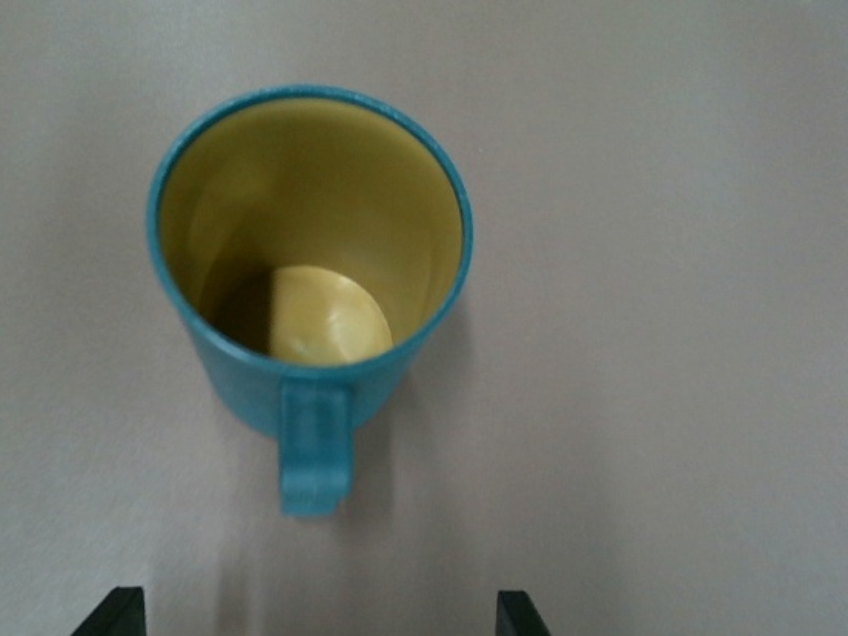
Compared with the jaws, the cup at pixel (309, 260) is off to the left.
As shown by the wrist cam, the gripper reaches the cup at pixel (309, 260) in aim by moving up.
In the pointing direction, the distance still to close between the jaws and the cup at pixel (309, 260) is 7.9 centimeters.
